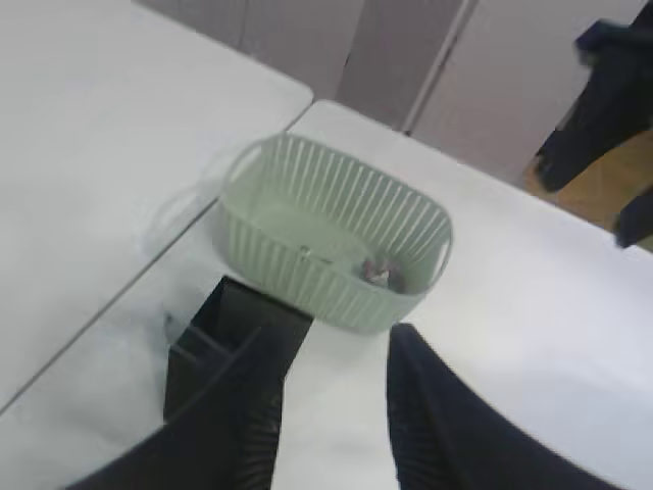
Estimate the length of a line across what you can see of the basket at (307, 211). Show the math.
True size ≈ 20.9 cm
Edge pixels: (225, 182), (432, 286)
Apparent size = √((432 - 225)² + (286 - 182)²) = 232 px
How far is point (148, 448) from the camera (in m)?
0.07
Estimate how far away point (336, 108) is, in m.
0.75
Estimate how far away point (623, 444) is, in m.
0.48
